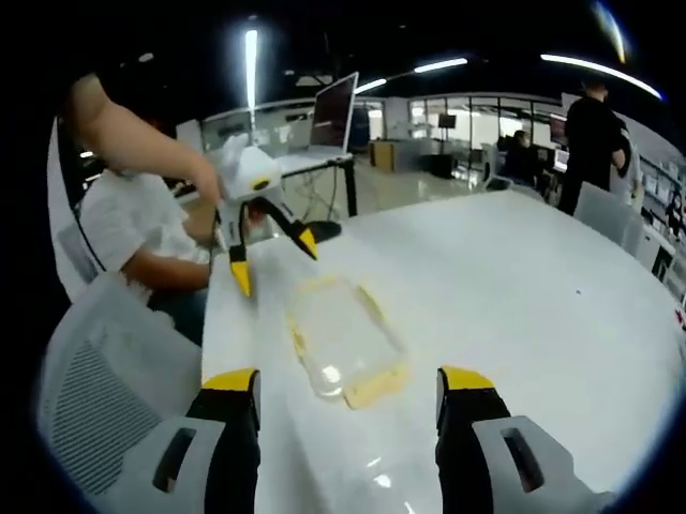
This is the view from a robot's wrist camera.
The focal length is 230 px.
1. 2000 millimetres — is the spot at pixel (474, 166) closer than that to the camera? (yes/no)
No
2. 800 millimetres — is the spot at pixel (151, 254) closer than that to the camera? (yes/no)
Yes
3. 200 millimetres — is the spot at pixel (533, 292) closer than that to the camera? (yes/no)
No
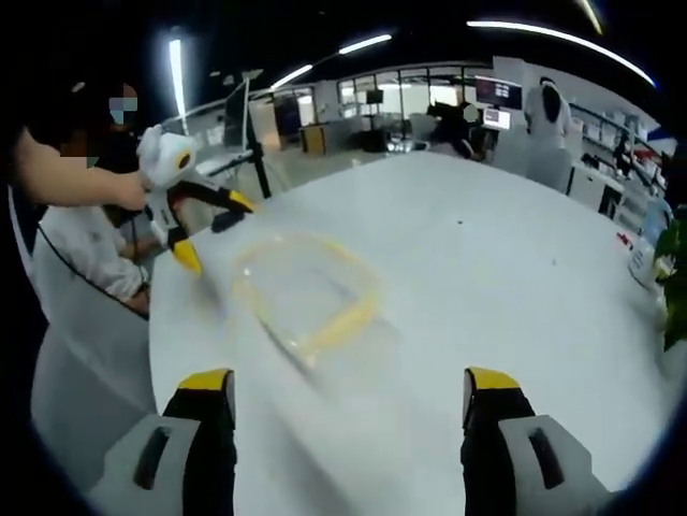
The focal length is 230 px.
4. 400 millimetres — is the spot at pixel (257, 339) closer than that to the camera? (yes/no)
Yes
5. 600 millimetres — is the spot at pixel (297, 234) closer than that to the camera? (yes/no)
Yes
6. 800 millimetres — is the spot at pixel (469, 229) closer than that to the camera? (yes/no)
Yes
